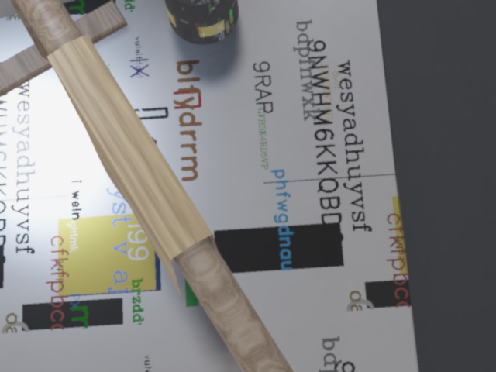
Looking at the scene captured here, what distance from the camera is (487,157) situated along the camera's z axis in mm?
1706

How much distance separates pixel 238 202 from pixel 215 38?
0.568ft

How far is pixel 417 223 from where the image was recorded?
1.68 m

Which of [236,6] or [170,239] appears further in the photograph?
[236,6]

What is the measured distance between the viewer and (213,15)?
96.0 centimetres

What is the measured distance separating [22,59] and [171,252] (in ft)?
1.47

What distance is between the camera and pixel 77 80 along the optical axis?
0.68 metres

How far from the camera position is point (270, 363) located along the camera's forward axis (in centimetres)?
62.0

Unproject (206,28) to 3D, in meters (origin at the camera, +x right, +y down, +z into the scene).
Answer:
(-0.041, -0.157, 0.981)

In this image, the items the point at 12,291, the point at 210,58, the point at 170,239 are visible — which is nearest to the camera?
the point at 170,239

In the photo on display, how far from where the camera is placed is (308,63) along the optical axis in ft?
3.32

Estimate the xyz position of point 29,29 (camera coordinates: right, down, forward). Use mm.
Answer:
(-211, -150, 946)

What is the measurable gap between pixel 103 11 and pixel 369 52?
0.28 meters

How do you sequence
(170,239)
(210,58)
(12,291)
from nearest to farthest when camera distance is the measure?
(170,239), (12,291), (210,58)

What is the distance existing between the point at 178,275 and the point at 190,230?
316mm

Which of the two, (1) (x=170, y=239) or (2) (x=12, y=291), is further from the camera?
(2) (x=12, y=291)

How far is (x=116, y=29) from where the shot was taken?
102.5 centimetres

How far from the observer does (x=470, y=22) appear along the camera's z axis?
178.1cm

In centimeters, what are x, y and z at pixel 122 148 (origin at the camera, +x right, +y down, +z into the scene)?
(-8.4, -2.5, 66.2)

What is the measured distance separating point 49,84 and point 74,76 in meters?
0.35

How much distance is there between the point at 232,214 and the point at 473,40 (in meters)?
0.95

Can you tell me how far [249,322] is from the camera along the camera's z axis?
629 mm
